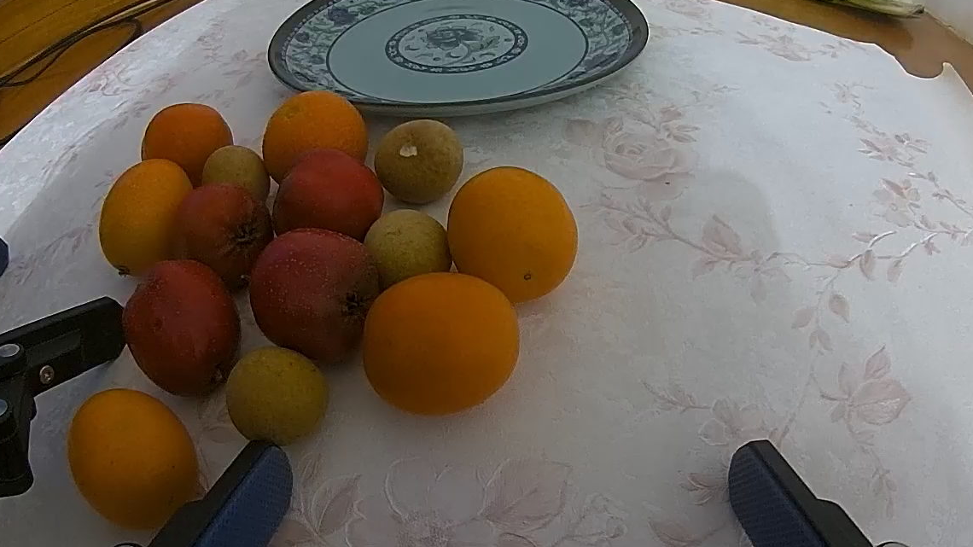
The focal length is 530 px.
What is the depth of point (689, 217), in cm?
16.3
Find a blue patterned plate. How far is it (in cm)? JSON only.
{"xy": [456, 35], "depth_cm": 23.6}
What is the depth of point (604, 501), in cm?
10.9
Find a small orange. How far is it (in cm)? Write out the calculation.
Location: (512, 228)
Endpoints: (454, 197), (572, 265)
Apparent size = √((572 - 454)² + (265 - 197)²) = 136 px
Real size ≈ 3.4 cm
Distance = focal length × real size / apparent size = 530 × 3.4 / 136 = 13.2 cm
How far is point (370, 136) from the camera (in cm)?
18.7
